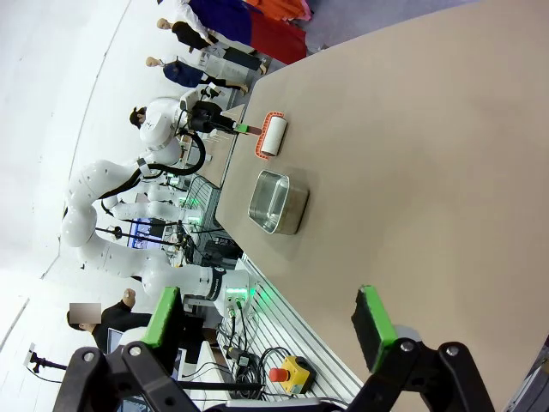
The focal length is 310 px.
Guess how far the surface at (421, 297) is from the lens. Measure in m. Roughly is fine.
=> The surface at (421, 297) sits about 0.35 meters away.
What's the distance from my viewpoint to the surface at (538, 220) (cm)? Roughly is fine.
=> Somewhere near 24 centimeters.
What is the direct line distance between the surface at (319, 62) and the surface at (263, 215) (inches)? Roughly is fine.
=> ~17 inches
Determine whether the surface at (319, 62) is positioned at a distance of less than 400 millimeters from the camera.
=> No.
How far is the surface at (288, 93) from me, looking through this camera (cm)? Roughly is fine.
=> I'd say 88 centimeters.
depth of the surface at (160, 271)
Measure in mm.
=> I'd estimate 974 millimeters.
